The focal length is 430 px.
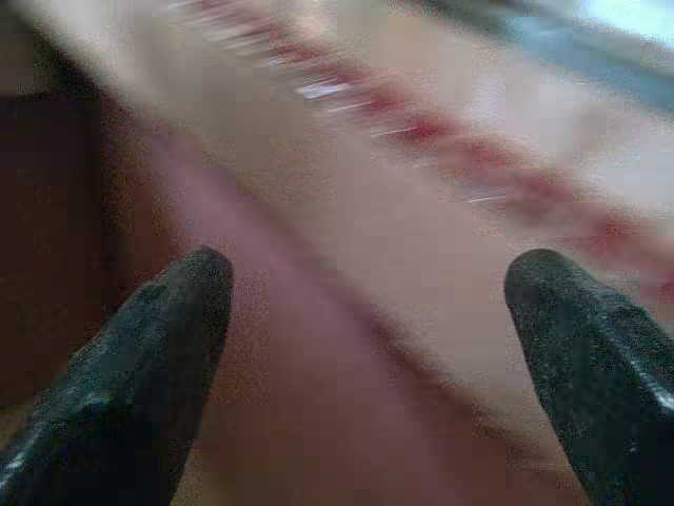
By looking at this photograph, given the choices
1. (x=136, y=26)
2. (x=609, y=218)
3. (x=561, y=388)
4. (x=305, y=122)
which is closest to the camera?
(x=561, y=388)

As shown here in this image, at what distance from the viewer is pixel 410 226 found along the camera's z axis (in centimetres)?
14.2

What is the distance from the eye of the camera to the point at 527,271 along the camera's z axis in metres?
0.092

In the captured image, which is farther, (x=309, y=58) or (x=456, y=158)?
(x=309, y=58)

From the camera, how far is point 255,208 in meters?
0.210

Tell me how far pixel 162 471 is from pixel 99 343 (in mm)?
23

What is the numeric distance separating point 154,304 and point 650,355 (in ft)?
0.254

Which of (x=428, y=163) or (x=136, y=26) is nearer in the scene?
(x=428, y=163)

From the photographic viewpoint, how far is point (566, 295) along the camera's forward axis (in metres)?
0.077

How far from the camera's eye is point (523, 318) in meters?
0.092

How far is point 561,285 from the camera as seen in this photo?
0.263 ft

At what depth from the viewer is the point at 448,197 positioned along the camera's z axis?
0.424 feet

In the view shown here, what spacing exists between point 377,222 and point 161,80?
0.506 ft

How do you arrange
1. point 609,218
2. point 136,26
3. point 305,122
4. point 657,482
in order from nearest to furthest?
point 657,482 → point 609,218 → point 305,122 → point 136,26

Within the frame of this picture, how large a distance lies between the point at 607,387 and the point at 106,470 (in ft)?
0.243

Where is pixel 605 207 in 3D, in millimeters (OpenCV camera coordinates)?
(81, -11, 127)

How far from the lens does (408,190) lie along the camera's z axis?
13.9cm

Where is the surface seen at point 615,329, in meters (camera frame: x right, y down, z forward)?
(0.044, 0.013, 0.066)

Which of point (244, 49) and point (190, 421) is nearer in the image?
point (190, 421)

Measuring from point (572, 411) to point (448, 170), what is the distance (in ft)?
0.252

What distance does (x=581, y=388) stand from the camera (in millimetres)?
71

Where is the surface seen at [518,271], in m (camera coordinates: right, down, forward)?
(0.042, 0.006, 0.096)
